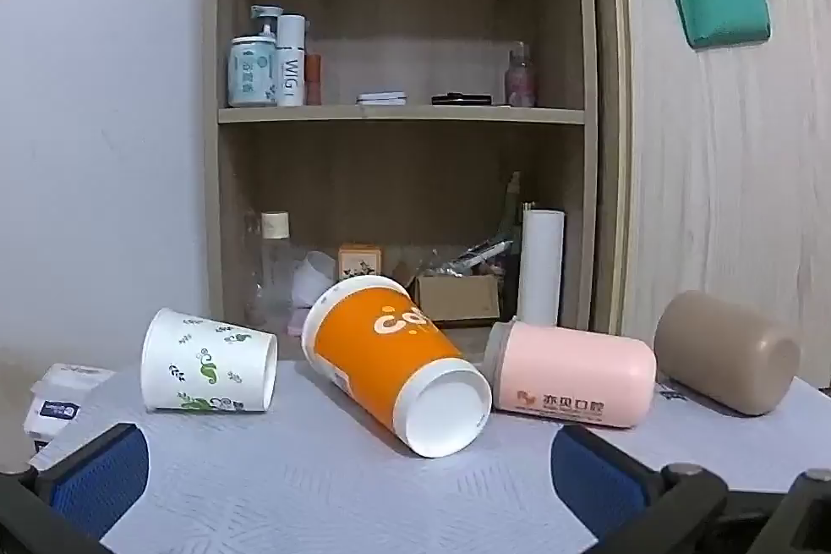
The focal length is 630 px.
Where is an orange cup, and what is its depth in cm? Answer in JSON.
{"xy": [390, 379], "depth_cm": 36.6}
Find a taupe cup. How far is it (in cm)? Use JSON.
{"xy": [726, 351], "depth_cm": 39.4}
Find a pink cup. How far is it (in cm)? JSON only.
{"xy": [572, 383], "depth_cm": 38.6}
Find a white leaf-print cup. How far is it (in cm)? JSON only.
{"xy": [209, 375], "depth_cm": 39.4}
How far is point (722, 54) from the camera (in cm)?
63.8
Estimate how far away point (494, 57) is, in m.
0.98
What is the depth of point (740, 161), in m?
0.67
